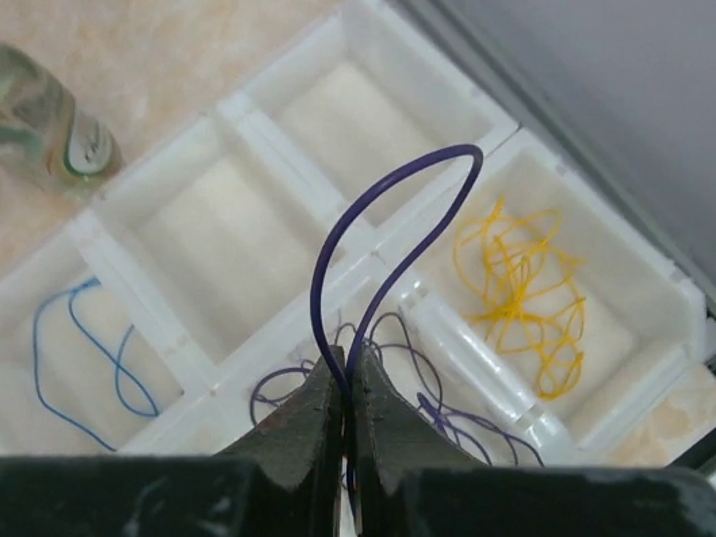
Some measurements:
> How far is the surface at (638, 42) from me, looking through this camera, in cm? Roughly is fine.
34 cm.
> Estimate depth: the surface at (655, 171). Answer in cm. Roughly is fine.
40 cm.
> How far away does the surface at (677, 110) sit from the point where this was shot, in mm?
346 mm.
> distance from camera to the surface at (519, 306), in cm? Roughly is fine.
37 cm.
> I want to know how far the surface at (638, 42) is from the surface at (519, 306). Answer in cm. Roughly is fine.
19 cm.
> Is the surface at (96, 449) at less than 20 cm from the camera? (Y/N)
N.
